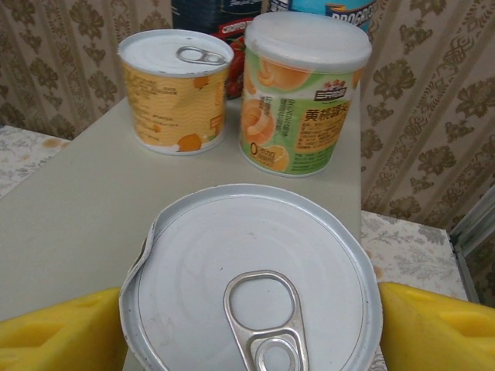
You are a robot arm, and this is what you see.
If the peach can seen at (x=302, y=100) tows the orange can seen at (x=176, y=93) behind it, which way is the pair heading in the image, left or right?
right

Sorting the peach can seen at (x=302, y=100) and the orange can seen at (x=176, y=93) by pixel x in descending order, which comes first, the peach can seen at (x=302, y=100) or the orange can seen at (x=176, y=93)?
the peach can

